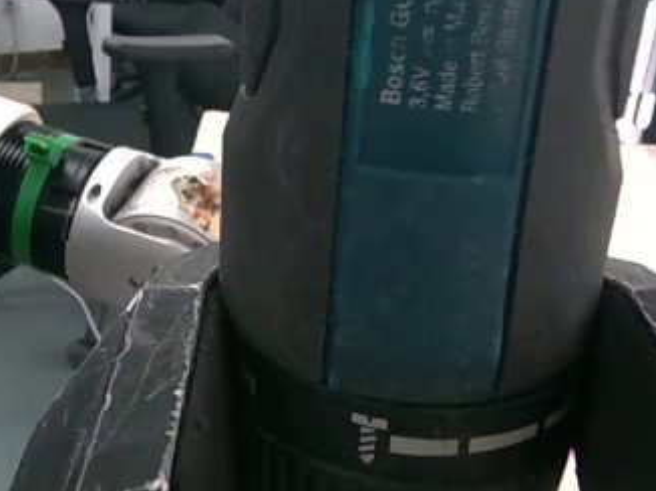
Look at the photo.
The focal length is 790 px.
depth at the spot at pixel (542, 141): 63 millimeters
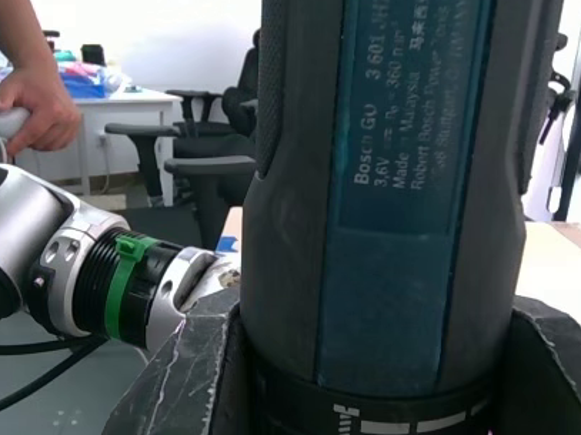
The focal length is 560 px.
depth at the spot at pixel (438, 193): 62 millimeters
